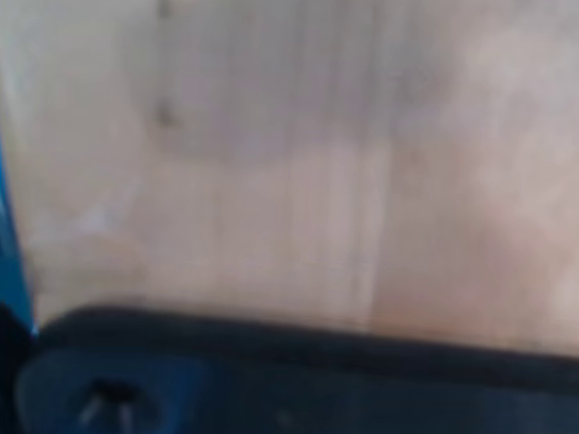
Q1. Based on this photo, what's the distance between the wooden board near (428, 74) and the surface at (498, 397)? Reply in plain English.
A1. In the real scene, the wooden board near (428, 74) and the surface at (498, 397) are separated by 4.6 cm, point to point.

Q2. What's the distance from my viewpoint to the wooden board near (428, 74)? Reply in plain English.
A2. The wooden board near (428, 74) lies at roughly 10.7 cm from the camera.

Q3. The surface at (526, 426) and the surface at (477, 159): which is further from the camera? Reply in plain English.
A3. Of the pair the surface at (526, 426) and the surface at (477, 159), the one farther out is the surface at (526, 426).

Q4. What's the camera depth reading for the surface at (479, 237)? Reply in plain English.
A4. The camera sees the surface at (479, 237) at a depth of 12.1 cm.

Q5. I need the actual distance from the surface at (316, 180) to the surface at (479, 237), not the on-screen one. Reply in plain English.
A5. The straight-line distance between the surface at (316, 180) and the surface at (479, 237) is 2.0 cm.

Q6. What's the range from the camera to the surface at (537, 265)? Reply in plain English.
A6. The photo places the surface at (537, 265) at a depth of 12.3 cm.

